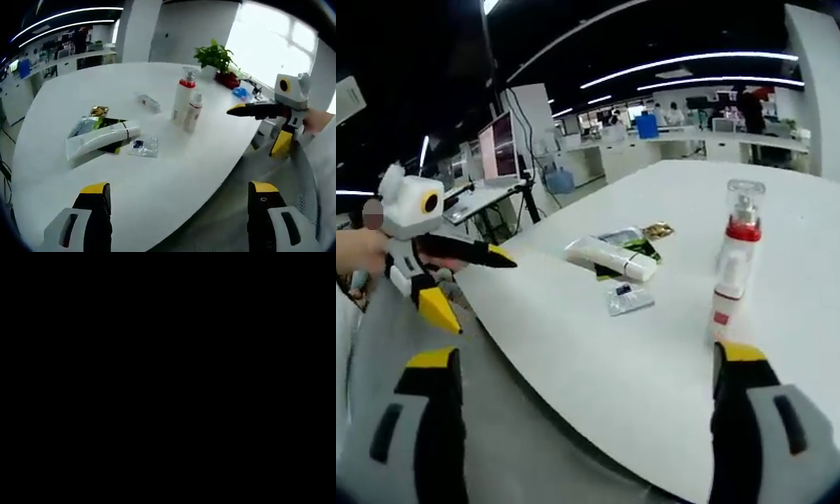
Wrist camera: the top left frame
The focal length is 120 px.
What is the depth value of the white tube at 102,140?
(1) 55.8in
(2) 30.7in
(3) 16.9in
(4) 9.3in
(4) 9.3in

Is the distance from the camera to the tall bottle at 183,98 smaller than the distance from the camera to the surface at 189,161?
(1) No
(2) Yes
(1) No

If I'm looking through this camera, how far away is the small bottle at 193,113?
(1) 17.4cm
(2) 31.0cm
(2) 31.0cm

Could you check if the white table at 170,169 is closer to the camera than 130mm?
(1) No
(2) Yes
(1) No

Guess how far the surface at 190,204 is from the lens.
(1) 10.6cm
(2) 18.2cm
(2) 18.2cm

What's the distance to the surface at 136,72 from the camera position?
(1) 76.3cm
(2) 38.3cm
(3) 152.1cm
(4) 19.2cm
(1) 76.3cm

